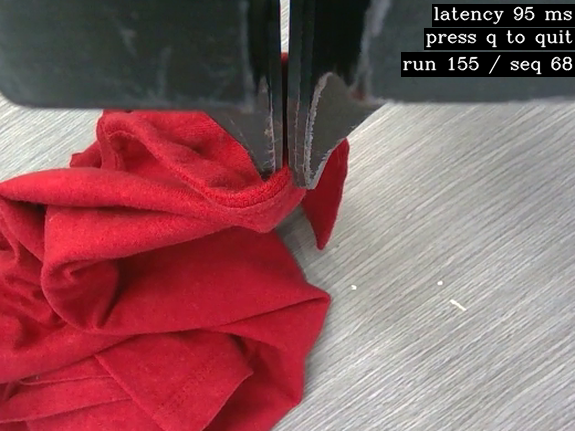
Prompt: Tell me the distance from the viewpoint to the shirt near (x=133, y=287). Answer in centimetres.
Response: The depth of the shirt near (x=133, y=287) is 25.6 centimetres.

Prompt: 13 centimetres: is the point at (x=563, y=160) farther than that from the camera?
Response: Yes

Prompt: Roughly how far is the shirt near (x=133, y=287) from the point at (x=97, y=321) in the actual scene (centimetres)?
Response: The distance from the shirt near (x=133, y=287) to the point at (x=97, y=321) is 2.7 centimetres.

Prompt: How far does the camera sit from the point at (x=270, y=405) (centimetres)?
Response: From where the picture was taken, the point at (x=270, y=405) is about 26.8 centimetres away.

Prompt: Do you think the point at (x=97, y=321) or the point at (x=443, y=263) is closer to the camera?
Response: Checking the point at (x=97, y=321) against the point at (x=443, y=263), the one with less depth is the point at (x=97, y=321).

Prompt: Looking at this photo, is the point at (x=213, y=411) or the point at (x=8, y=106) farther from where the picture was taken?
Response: Between the point at (x=213, y=411) and the point at (x=8, y=106), the greater distance from the camera belongs to the point at (x=8, y=106).

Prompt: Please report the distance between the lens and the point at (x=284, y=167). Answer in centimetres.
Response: From where the picture was taken, the point at (x=284, y=167) is about 12.3 centimetres away.

